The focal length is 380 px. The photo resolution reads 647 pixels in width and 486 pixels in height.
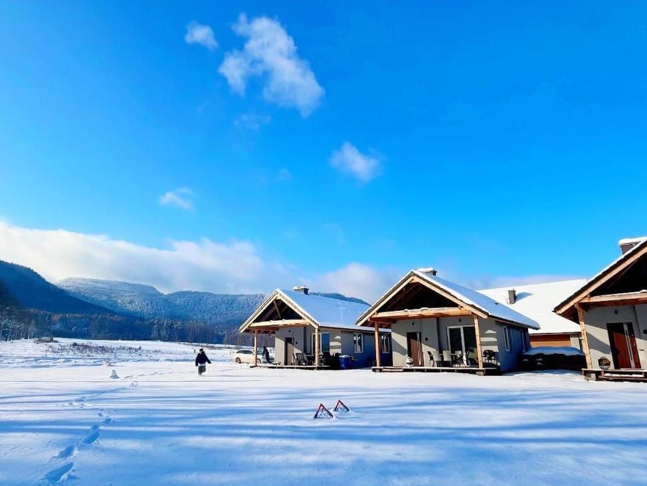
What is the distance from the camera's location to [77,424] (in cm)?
658

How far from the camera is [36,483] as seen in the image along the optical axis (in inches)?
155

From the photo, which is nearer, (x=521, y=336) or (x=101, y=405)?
(x=101, y=405)

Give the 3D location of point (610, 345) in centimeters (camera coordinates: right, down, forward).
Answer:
(1204, 433, 1624)

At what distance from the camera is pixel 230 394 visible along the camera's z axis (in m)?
11.0

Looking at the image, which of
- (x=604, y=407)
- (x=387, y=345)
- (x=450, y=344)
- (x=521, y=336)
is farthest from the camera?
(x=387, y=345)

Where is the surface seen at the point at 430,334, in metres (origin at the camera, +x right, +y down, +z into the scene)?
(5.92, 5.12, 21.41)

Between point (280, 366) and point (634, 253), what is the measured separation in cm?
2011

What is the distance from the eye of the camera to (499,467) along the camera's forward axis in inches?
178

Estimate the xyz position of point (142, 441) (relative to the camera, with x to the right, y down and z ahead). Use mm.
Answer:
(-2644, 2919, 5565)

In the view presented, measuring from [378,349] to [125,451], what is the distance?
1757 cm

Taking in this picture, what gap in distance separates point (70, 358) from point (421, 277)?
1295 inches

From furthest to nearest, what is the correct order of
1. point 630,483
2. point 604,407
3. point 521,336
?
point 521,336 → point 604,407 → point 630,483

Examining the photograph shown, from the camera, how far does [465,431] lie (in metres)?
6.15

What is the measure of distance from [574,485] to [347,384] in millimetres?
10196

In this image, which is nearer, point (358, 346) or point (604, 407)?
point (604, 407)

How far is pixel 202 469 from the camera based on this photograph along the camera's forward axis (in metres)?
4.42

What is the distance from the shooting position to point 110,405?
28.4 ft

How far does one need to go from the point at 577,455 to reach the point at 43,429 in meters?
7.92

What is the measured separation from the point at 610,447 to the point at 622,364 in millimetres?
13634

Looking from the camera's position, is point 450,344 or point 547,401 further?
point 450,344

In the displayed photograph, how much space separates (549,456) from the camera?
4.93 m

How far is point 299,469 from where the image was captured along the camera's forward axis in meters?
4.41
